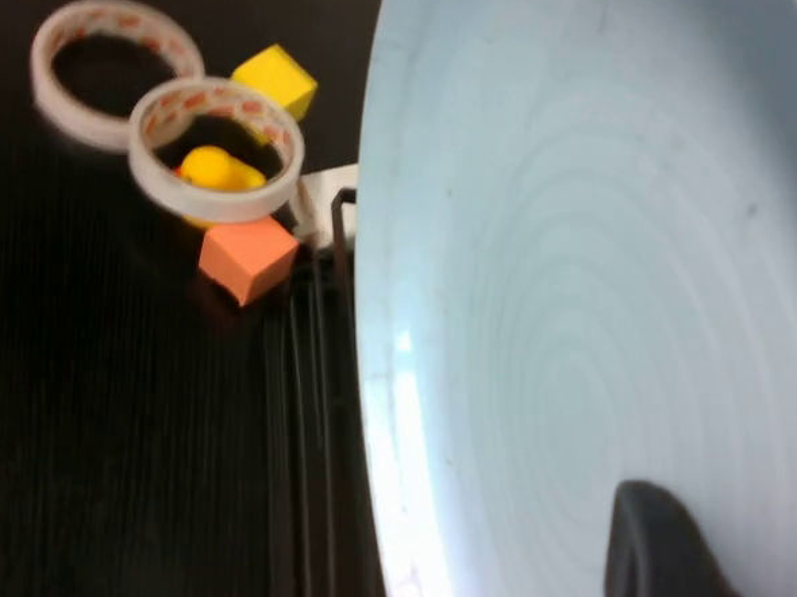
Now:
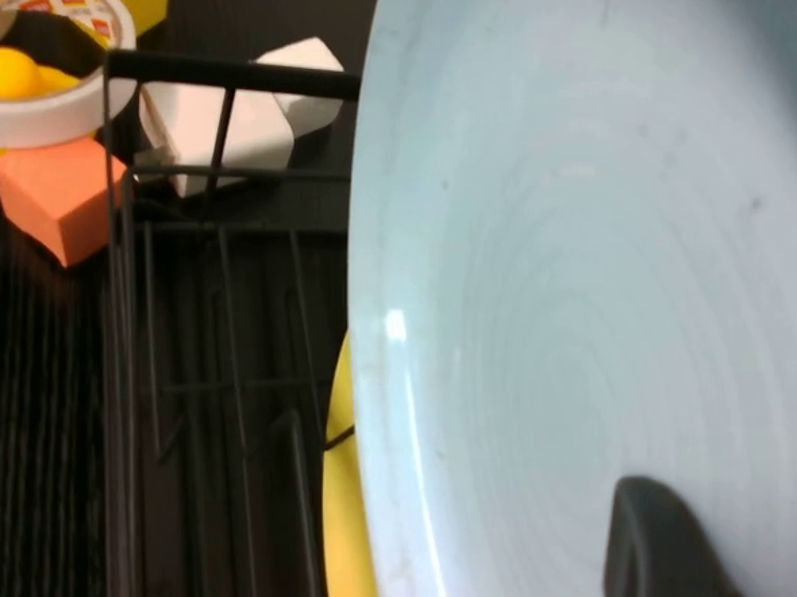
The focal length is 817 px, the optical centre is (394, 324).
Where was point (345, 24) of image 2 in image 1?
hidden
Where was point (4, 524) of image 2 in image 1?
[203, 488]
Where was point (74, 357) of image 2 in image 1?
[246, 373]
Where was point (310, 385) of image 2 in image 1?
hidden
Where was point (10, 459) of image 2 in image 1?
[205, 443]
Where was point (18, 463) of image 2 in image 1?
[210, 447]
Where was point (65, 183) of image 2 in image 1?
[255, 250]
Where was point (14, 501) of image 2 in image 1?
[208, 473]
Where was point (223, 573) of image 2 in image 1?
[348, 535]
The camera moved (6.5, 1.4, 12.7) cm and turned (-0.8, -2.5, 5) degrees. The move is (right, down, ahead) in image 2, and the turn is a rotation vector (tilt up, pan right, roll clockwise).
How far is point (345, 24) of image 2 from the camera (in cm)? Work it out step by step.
In image 1: hidden, so can't triangulate
Depth ≈ 43.6 cm
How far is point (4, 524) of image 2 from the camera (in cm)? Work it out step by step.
In image 1: (203, 488)
Lens distortion: small
Without the rotation = (203, 488) rotated by (0.8, 2.5, -5) degrees = (255, 489)
Parallax in x = 255 − 4 = 251 px
Pixels from centre = 255 − 394 = -139 px
Depth = (focal length × move right − pixels from centre × move ahead) ÷ parallax = (817 × 6.5 − (-139) × 12.7) ÷ 251 = (5310.5 − (-1765.3)) ÷ 251 = 7075.8 ÷ 251 = 28.2 cm
